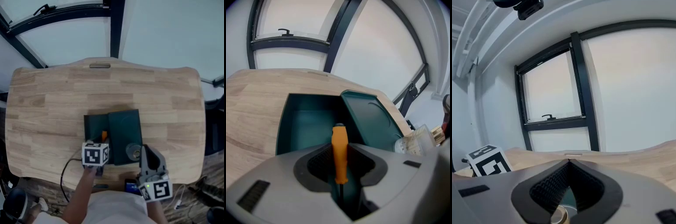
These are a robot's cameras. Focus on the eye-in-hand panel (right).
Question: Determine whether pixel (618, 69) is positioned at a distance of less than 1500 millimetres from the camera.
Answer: Yep

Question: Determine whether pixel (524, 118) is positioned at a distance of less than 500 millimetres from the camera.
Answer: Nope

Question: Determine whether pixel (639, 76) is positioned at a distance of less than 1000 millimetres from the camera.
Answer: Yep

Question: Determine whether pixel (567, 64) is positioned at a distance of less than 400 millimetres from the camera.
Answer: Nope

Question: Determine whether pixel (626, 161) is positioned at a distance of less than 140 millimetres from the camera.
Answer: Nope

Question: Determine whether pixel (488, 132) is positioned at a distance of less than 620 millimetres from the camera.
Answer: Nope

